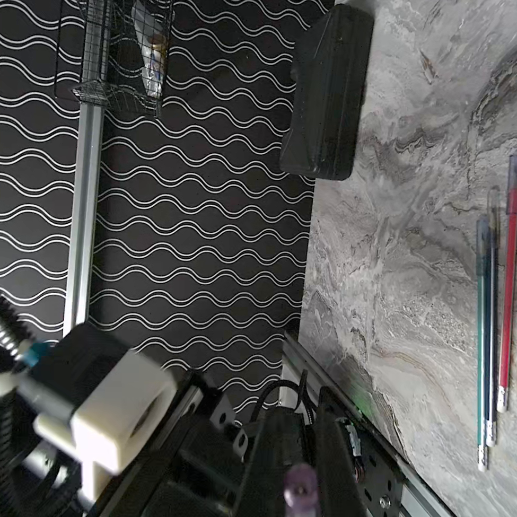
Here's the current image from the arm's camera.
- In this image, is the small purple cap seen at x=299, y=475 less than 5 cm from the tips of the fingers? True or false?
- True
